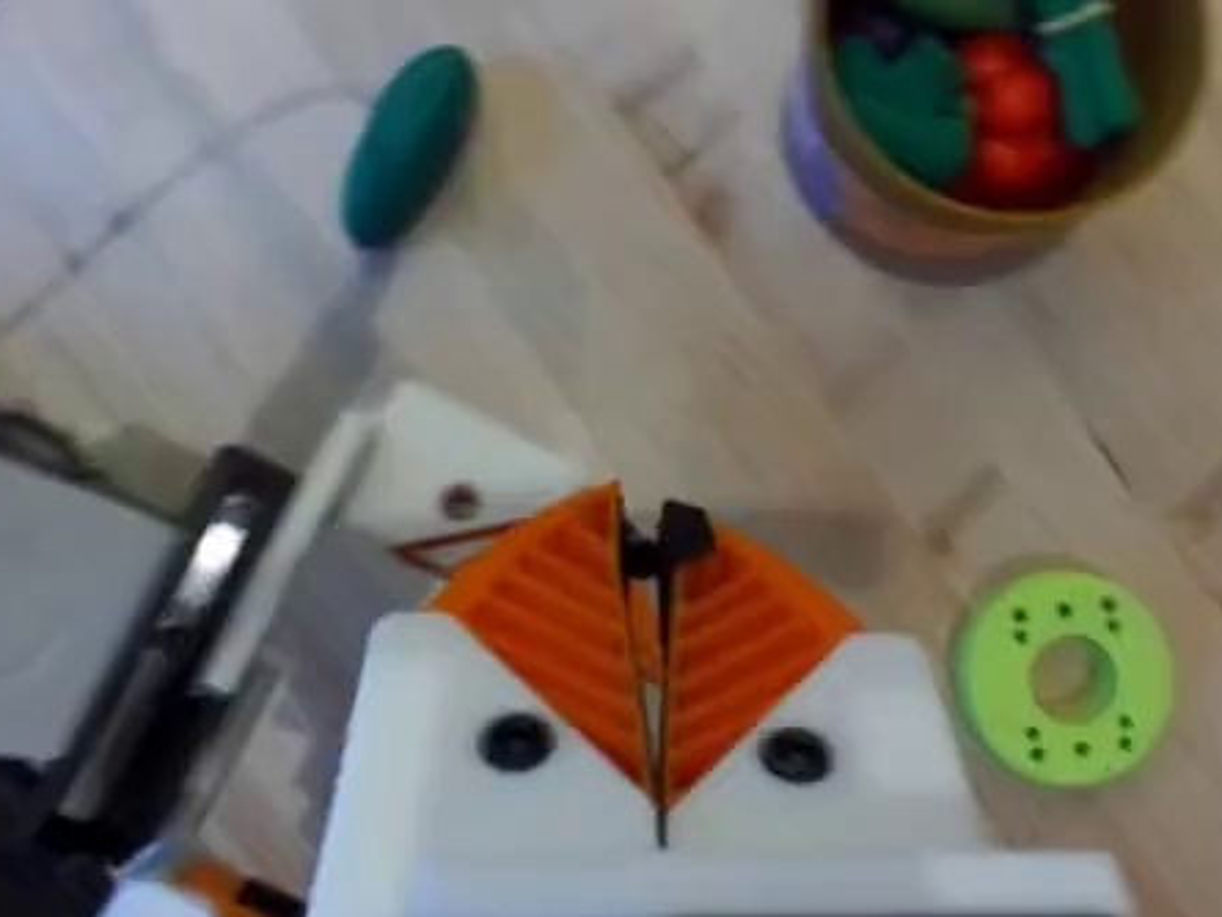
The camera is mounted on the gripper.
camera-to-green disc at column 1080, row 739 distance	41.5cm
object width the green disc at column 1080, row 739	9.0cm
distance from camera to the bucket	37.3cm
